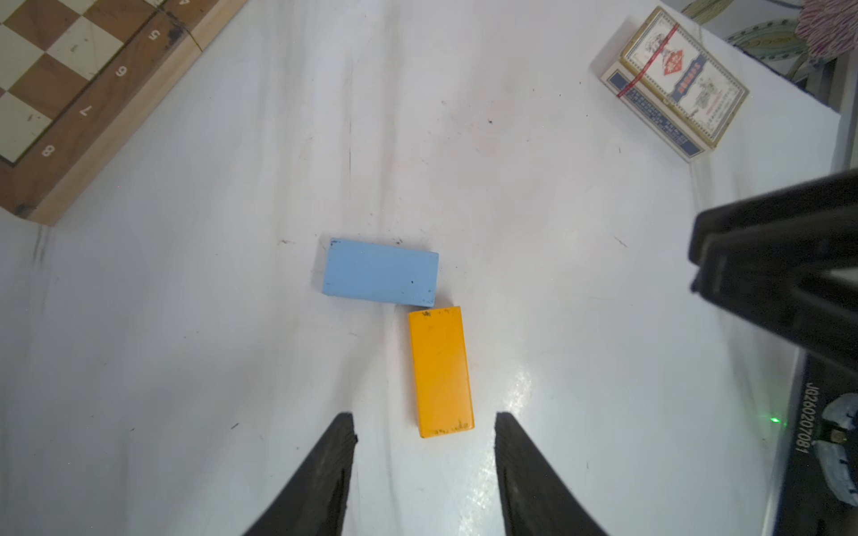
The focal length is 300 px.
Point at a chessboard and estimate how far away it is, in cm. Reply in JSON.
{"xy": [69, 93], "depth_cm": 15.1}
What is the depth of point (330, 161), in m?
0.18
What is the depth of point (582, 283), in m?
0.20
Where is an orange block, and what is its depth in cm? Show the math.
Location: (440, 372)
Edges: (414, 375), (467, 369)
Size in the image = sqrt((467 - 414)**2 + (375 - 369)**2) = 53 px
Real size ~ 2.9 cm
Distance from the camera = focal length * real size / size in the image = 300 * 2.9 / 53 = 16.4 cm
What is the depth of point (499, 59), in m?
0.21
